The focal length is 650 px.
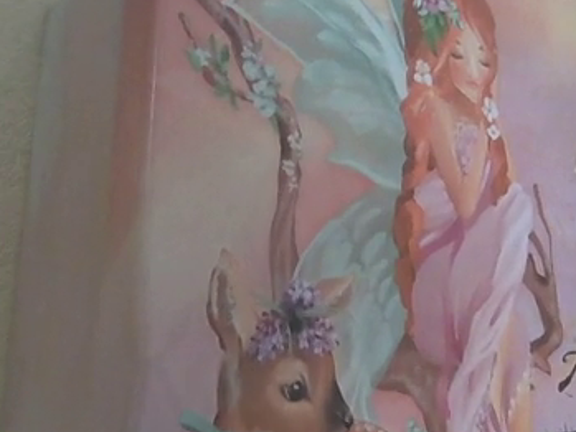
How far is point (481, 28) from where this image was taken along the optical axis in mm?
156

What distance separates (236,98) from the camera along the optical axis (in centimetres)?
10.9

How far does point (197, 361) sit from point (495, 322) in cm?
7.5

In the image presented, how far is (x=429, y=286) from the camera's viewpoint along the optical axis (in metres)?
0.129

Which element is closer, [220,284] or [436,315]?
[220,284]

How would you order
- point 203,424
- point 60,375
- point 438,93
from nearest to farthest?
point 203,424 → point 60,375 → point 438,93

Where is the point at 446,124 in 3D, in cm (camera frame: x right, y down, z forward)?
(3.4, -2.0, 14.1)

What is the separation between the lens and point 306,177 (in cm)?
11.4

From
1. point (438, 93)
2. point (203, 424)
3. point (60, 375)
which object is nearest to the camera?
point (203, 424)

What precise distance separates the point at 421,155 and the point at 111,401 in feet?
0.258

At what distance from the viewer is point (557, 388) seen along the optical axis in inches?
5.96

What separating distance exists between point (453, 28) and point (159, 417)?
0.108m

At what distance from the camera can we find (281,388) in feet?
0.339

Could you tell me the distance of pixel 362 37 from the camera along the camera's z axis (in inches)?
5.11

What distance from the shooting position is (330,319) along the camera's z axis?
112mm

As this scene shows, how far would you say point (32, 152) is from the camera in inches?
6.75

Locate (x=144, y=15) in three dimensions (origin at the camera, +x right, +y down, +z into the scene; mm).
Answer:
(-23, -32, 106)

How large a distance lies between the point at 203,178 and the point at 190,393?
0.109 ft

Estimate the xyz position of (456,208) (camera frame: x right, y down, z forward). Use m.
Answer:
(0.036, -0.001, 0.138)

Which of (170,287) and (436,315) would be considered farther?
(436,315)

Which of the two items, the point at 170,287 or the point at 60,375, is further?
the point at 60,375

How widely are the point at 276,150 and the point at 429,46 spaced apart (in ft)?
0.170

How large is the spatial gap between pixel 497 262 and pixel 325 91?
0.057 metres
